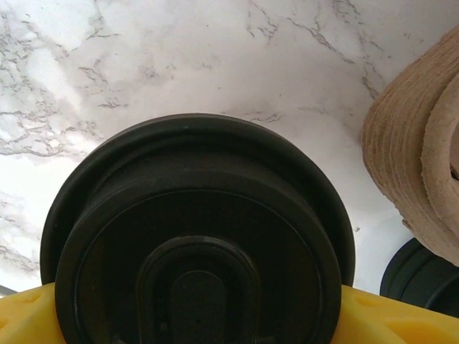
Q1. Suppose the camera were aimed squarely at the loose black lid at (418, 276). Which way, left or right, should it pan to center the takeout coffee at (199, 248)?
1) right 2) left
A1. 2

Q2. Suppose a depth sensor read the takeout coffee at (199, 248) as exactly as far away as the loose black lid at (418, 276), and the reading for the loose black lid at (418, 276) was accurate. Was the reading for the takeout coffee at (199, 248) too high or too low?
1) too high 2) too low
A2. 1

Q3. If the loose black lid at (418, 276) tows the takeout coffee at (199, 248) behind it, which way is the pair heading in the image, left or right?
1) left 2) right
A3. 2

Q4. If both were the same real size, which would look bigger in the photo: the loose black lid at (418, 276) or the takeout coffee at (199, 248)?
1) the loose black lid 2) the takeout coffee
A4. 2

